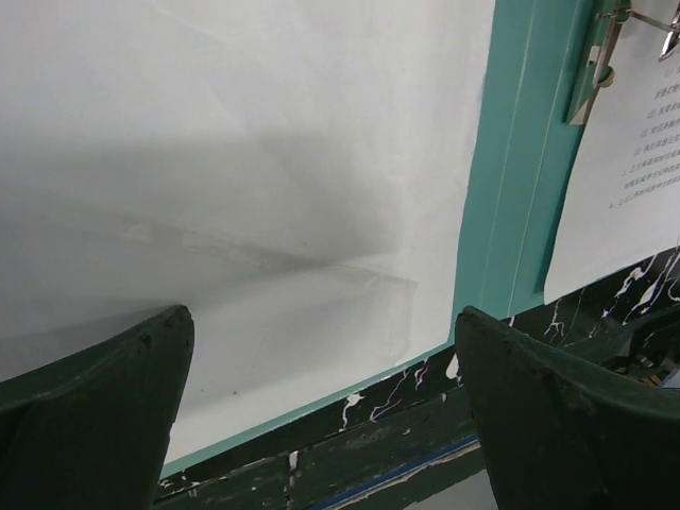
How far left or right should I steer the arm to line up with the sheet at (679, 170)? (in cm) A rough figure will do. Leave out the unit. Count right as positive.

+19

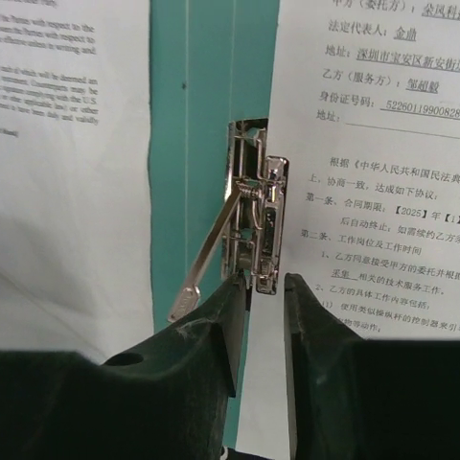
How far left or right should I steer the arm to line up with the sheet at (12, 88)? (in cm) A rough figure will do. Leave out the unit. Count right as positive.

-12

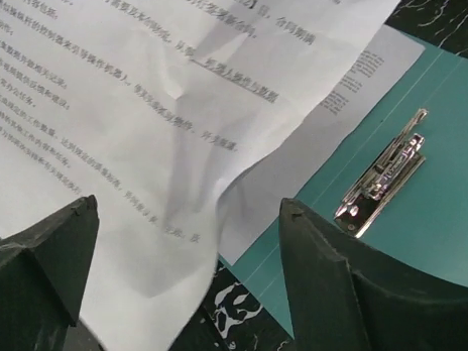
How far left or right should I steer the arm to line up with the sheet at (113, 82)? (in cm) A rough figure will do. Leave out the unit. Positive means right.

-3

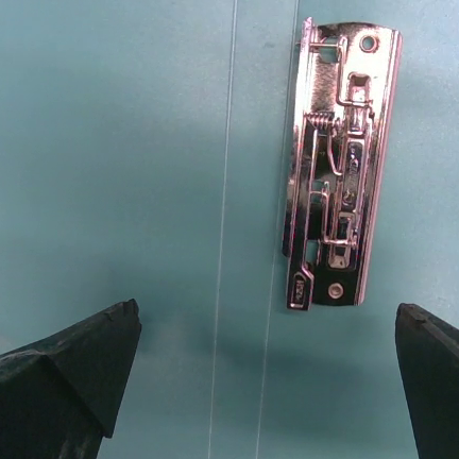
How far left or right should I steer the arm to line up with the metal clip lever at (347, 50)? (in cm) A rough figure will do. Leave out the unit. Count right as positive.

+3

